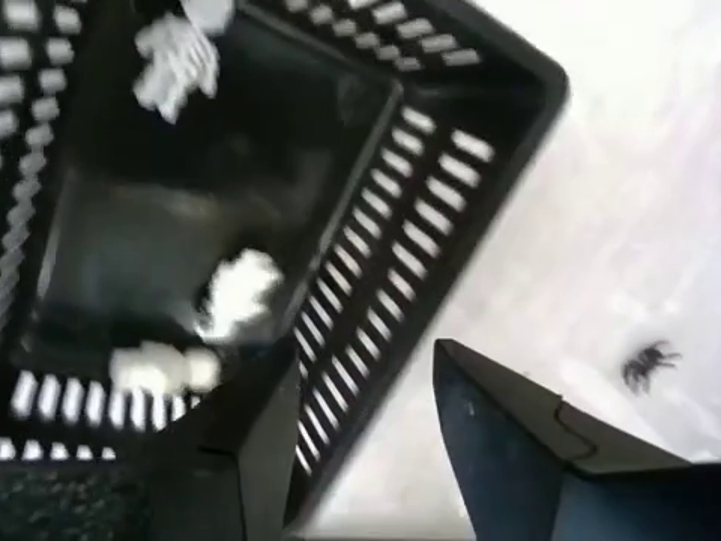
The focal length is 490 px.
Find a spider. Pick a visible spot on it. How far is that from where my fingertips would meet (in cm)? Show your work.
Where the fingertips would meet: at (369, 360), depth ≈ 11.0 cm
Spider: at (651, 364), depth ≈ 26.8 cm
Ahead = object depth - fingertip depth = 26.8 - 11.0 = 15.8 cm
Right of the fingertips ≈ 17.2 cm
Down from the fingertips ≈ 3.1 cm
Distance = √(ahead² + right² + down²) = √(15.8² + 17.2² + 3.1²) = 23.6 cm
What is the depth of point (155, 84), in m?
0.123
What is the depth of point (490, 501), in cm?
7.8
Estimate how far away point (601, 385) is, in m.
0.264
